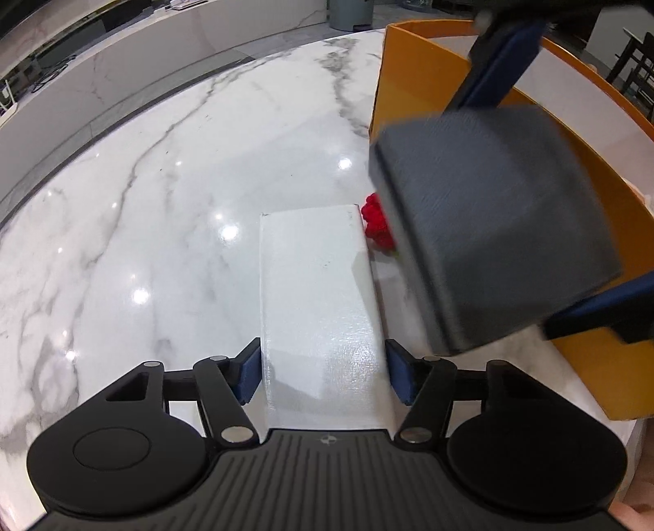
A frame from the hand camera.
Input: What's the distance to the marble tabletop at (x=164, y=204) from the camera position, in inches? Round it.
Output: Depth: 8 inches.
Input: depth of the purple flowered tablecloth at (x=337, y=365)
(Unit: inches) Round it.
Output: I can't answer that: there isn't a purple flowered tablecloth in the photo.
